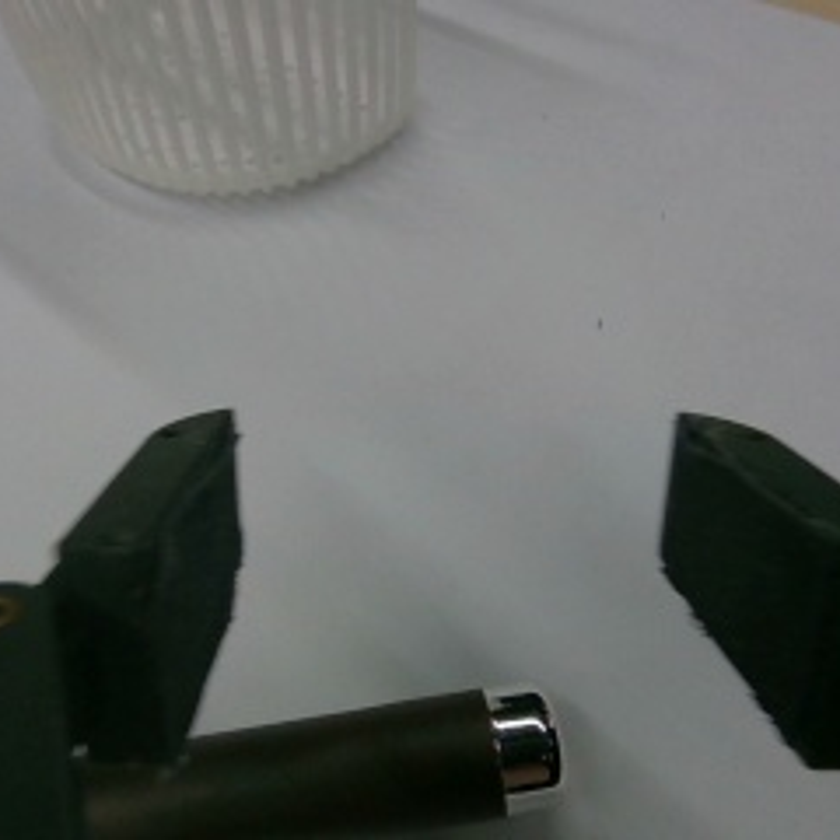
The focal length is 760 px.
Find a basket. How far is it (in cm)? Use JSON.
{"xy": [225, 89], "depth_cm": 18.8}
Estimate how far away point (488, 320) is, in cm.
18.9
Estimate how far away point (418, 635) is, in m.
0.144
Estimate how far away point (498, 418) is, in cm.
17.2
